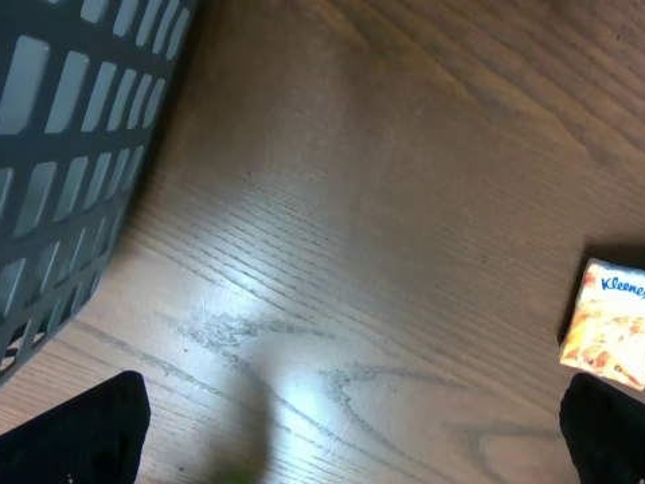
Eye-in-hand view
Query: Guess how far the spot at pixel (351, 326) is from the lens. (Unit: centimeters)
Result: 31.0 centimeters.
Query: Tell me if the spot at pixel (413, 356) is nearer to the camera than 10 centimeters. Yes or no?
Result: No.
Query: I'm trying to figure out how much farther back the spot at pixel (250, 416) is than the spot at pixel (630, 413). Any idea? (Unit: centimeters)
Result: 25.9 centimeters.
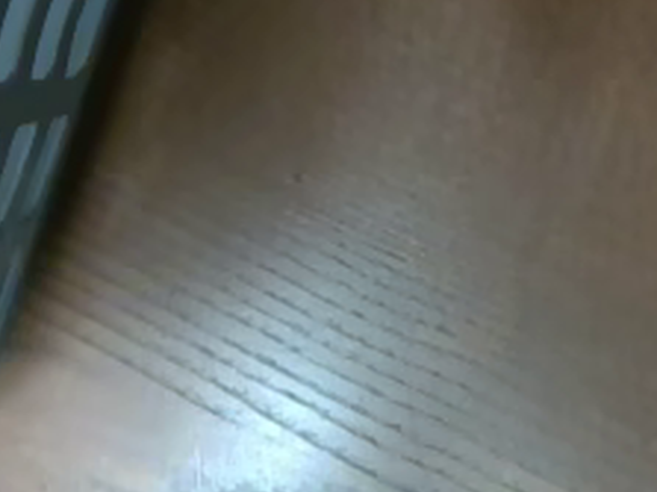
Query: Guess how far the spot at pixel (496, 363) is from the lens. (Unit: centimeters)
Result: 29.3 centimeters.
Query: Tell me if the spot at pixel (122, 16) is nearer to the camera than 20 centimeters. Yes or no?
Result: No.
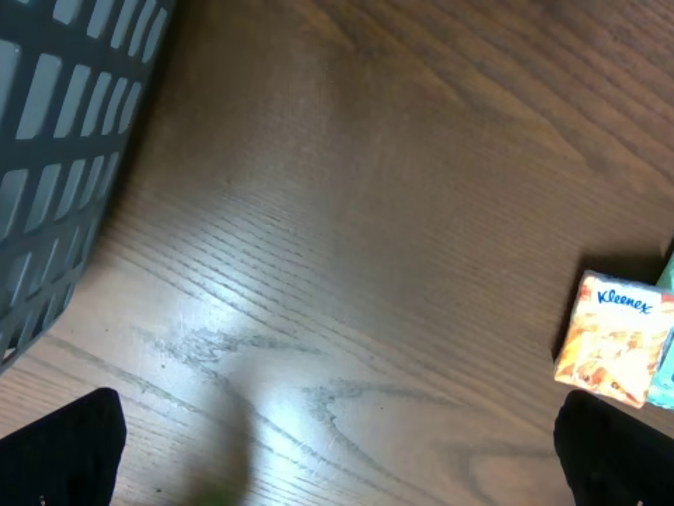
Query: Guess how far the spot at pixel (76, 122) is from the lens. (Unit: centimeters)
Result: 16.8 centimeters.
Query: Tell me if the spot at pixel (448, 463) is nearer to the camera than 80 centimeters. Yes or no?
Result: Yes.
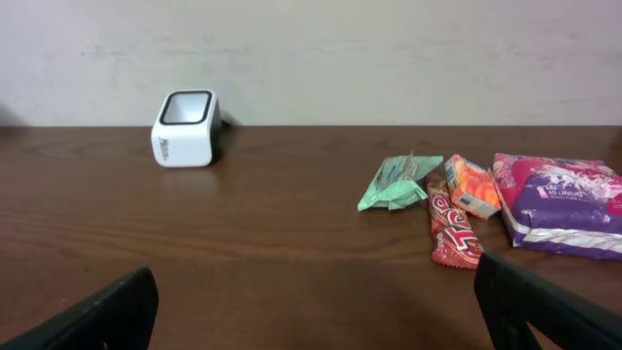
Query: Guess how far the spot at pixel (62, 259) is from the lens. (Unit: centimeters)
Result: 32.9 centimeters.
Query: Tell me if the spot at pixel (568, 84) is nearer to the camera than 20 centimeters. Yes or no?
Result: No.
